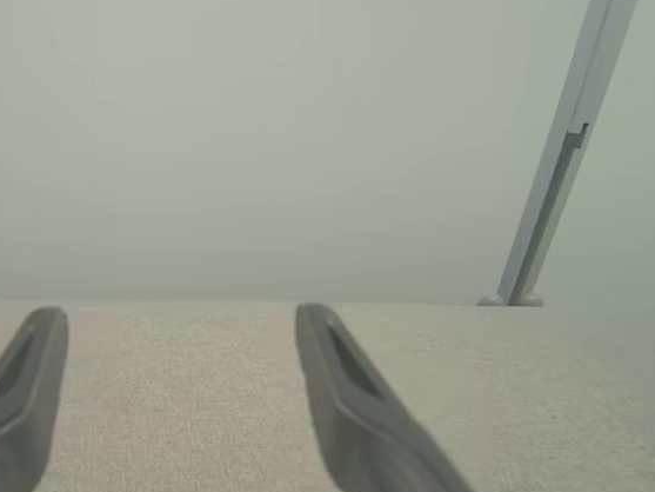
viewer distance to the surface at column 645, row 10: 0.867 m
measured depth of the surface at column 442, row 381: 0.414 m
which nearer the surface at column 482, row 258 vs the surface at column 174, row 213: the surface at column 174, row 213
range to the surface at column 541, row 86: 0.853 m
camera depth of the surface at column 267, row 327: 0.448 m
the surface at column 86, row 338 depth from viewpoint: 0.386 m
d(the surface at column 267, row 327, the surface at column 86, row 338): 0.140 m
